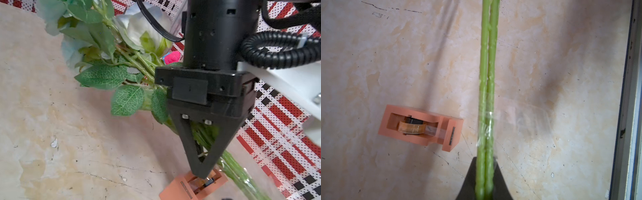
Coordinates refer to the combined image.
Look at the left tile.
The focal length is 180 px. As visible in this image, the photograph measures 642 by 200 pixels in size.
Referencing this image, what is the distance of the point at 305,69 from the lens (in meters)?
0.128

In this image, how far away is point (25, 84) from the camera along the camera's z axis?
312 millimetres

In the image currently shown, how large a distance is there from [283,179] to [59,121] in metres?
0.636

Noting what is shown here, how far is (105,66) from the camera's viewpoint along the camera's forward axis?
20.2 centimetres

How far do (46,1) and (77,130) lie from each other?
18.9 cm

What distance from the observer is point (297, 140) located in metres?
0.549

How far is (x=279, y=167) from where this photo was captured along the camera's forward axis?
1.890 feet

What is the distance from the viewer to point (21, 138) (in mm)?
242

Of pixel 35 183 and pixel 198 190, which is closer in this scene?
pixel 35 183

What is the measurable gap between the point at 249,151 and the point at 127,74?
0.588 metres

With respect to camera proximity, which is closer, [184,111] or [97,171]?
[184,111]

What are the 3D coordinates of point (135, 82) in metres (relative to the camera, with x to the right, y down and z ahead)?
(-0.028, -0.017, 0.201)

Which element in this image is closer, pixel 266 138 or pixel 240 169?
pixel 240 169

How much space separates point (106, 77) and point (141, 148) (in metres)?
0.196

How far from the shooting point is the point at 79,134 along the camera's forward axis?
11.77 inches

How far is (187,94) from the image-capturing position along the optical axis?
0.136 metres

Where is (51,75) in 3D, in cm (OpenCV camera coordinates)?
(-22.5, -4.7, 36.6)
